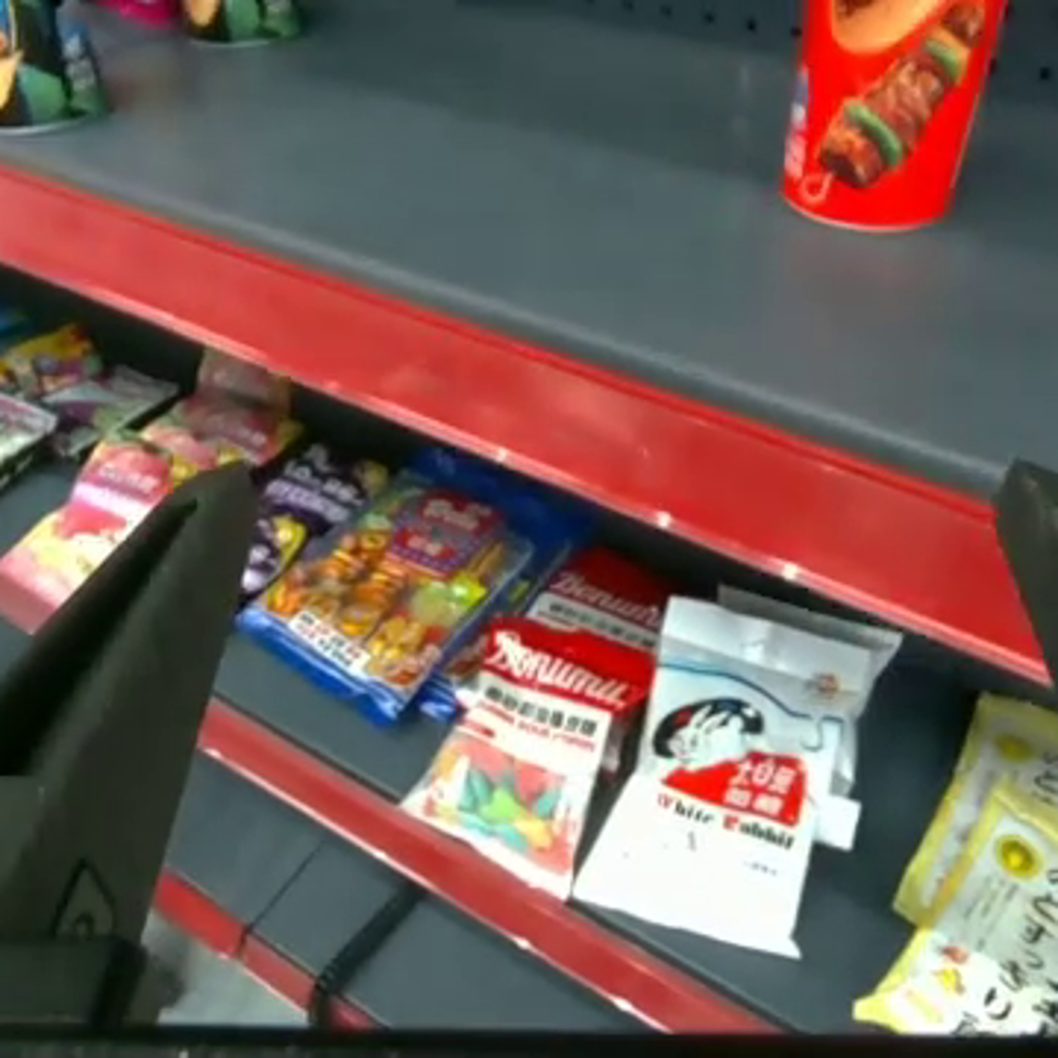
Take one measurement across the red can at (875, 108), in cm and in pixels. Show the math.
True size ≈ 6.3 cm
Edge pixels: (797, 99), (975, 121)
Apparent size = sqrt((975 - 797)^2 + (121 - 99)^2) = 179 px
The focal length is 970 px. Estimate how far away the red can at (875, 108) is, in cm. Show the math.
Depth = focal length * true size / apparent size = 970 * 6.3 / 179 = 34.1 cm
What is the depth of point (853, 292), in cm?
33.8
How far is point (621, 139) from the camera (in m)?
0.44
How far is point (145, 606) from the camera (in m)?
0.10
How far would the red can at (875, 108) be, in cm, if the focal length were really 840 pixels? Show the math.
Depth = focal length * true size / apparent size = 840 * 6.3 / 179 = 29.6 cm
